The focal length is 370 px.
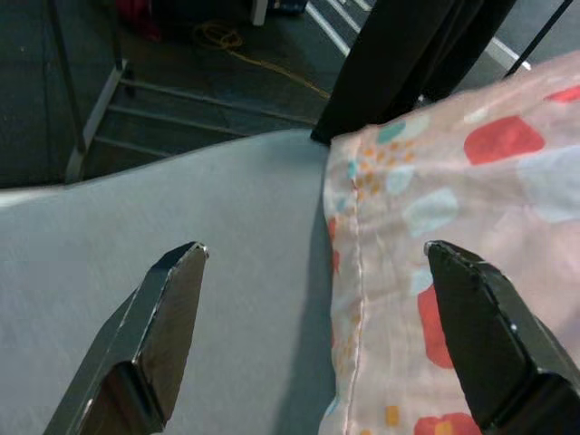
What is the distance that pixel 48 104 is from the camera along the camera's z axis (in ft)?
3.167

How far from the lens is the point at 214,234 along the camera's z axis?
0.421 meters

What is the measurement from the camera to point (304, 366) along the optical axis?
33.8 centimetres

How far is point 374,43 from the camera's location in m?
0.466

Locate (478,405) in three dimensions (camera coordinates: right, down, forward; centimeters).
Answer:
(4.1, 4.2, 8.2)

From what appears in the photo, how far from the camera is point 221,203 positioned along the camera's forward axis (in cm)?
45.3

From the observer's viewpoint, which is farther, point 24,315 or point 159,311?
point 24,315

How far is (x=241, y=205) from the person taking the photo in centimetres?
45.7

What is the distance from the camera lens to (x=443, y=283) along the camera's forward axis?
0.343 ft

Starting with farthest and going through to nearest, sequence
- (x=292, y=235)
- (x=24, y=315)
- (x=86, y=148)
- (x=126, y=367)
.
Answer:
(x=86, y=148)
(x=292, y=235)
(x=24, y=315)
(x=126, y=367)

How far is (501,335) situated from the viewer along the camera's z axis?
0.249ft

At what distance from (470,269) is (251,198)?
0.391 metres

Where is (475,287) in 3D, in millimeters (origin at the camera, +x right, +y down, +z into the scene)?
(43, 17, 86)

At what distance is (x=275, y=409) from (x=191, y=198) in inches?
9.88

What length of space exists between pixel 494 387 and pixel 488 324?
1.2 centimetres

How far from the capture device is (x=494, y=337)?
0.256 feet

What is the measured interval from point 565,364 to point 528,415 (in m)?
0.012

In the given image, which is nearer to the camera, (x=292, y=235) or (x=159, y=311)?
(x=159, y=311)

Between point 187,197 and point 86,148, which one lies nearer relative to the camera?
point 187,197

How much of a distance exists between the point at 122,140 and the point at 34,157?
0.200 meters

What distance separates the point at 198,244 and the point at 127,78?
1.090 m

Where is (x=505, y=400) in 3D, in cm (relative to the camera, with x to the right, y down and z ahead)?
(4.2, 3.6, 7.3)

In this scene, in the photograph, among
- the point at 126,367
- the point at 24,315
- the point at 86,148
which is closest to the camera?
the point at 126,367
